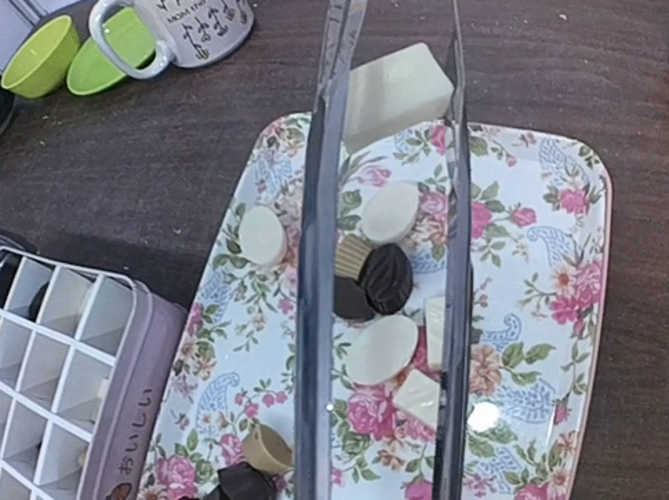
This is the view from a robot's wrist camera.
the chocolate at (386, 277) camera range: 23.3 cm
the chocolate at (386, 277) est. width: 2.6 cm
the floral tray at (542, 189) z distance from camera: 24.6 cm
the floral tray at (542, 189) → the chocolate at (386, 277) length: 10.4 cm
